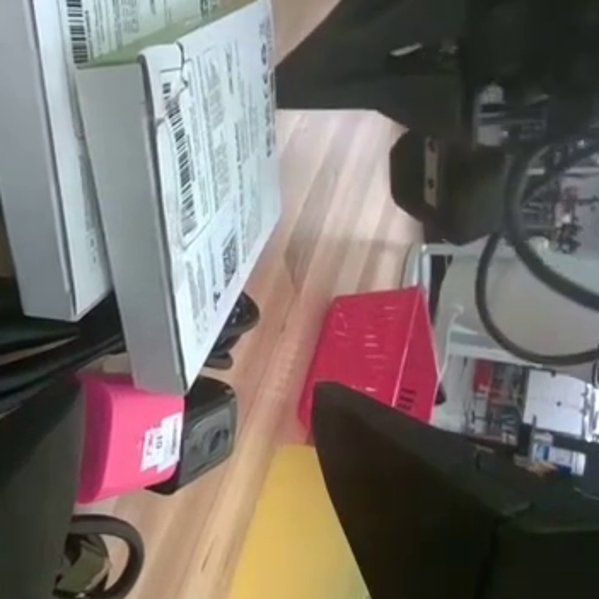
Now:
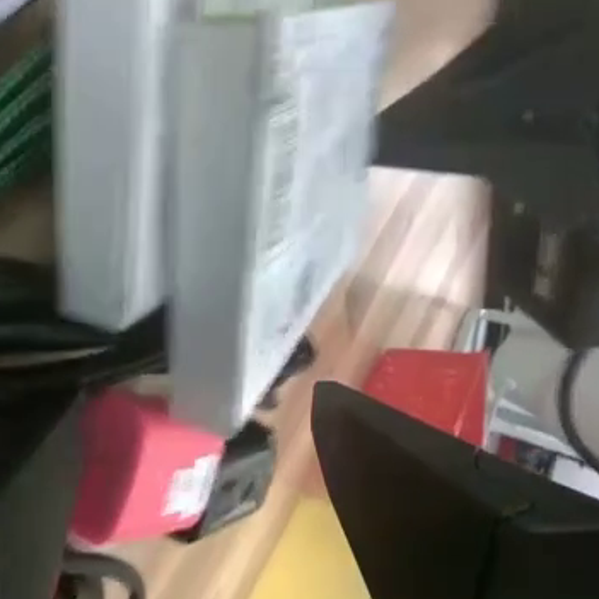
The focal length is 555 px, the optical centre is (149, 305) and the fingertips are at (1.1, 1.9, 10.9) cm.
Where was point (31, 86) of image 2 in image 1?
out of view
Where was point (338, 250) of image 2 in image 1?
[260, 217]
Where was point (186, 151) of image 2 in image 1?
[98, 169]
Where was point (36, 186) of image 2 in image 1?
out of view
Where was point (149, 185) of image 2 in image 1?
[80, 199]
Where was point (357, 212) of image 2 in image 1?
[275, 180]
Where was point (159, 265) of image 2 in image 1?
[99, 261]
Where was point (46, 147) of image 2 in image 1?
out of view
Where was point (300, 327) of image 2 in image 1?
[235, 292]
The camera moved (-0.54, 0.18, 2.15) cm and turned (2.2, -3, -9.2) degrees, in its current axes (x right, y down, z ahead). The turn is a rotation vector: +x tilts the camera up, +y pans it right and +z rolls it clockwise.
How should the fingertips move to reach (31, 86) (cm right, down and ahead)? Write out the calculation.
Match in image 1: out of view, so can't triangulate
Depth by eye ≈ 10.0 cm
Right of the camera = (x − centre x) × depth / focal length = (31 − 149) × 10.0 / 555 = -2.1 cm
Down from the camera = (y − centre y) × depth / focal length = (86 − 305) × 10.0 / 555 = -3.9 cm
Offset = (right, down, depth) − fingertips = (-2.1, -3.9, 10.0) − (1.1, 1.9, 10.9) = (-3.2, -5.8, -0.9) cm
Would the fingertips close on that exact spot? no
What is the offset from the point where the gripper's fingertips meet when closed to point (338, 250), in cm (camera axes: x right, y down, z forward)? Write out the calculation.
Match in image 1: (260, 217)
Lens distortion: small
Corrected for the turn = (260, 217) rotated by (-2.2, 3, 9.2) degrees = (301, 259)
Disparity in x = 301 − 338 = -37 px
Pixels from centre = 301 − 149 = 152 px
Depth = (focal length × move right − pixels from centre × move ahead) / disparity = (555 × (-0.54) − 152 × 2.15) / (-37) = (-299.7 − 326.8) / (-37) = -626.5 / (-37) = 16.9 cm
Right of the camera = (x − centre x) × depth / focal length = (338 − 149) × 16.9 / 555 = 5.8 cm
Down from the camera = (y − centre y) × depth / focal length = (250 − 305) × 16.9 / 555 = -1.7 cm
Offset = (right, down, depth) − fingertips = (5.8, -1.7, 16.9) − (1.1, 1.9, 10.9) = (4.7, -3.6, 6.0) cm
Would the fingertips close on that exact spot? no
